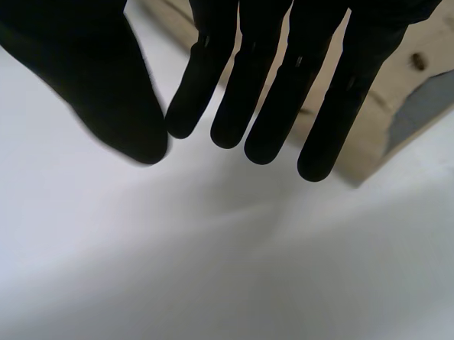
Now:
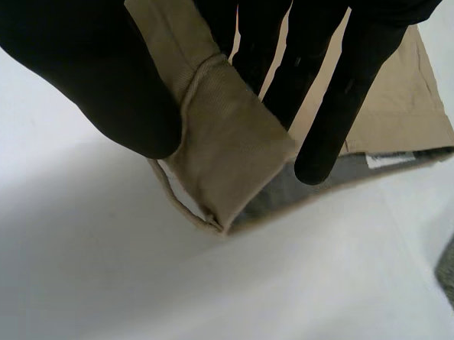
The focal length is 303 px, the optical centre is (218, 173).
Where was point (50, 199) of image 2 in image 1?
[107, 285]
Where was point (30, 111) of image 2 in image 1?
[93, 195]
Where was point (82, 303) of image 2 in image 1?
out of view
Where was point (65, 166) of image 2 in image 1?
[121, 250]
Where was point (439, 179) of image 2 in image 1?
out of view
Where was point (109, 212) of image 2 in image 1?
[163, 300]
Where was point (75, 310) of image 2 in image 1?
out of view
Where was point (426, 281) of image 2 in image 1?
out of view
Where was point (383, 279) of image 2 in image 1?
out of view
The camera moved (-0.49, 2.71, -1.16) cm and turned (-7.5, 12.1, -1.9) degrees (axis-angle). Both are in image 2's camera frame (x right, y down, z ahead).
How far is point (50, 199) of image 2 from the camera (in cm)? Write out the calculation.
In image 1: (107, 285)
Lens distortion: small
With the camera's turn undone = (107, 285) rotated by (7.5, -12.1, 1.9) degrees = (30, 246)
Parallax in y = 246 - 199 = 47 px
Pixels from centre = 246 - 173 = 73 px
Depth = (focal length * move down - pixels from centre * move ahead) / parallax = (303 * 2.71 - 73 * (-1.16)) / 47 = (821.13 - (-84.68)) / 47 = 905.81 / 47 = 19.3 cm
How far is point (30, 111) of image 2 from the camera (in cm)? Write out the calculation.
In image 1: (93, 195)
Lens distortion: small
With the camera's turn undone = (93, 195) rotated by (7.5, -12.1, 1.9) degrees = (9, 150)
Parallax in y = 150 - 111 = 39 px
Pixels from centre = 150 - 173 = -23 px
Depth = (focal length * move down - pixels from centre * move ahead) / parallax = (303 * 2.71 - (-23) * (-1.16)) / 39 = (821.13 - 26.68) / 39 = 794.45 / 39 = 20.4 cm
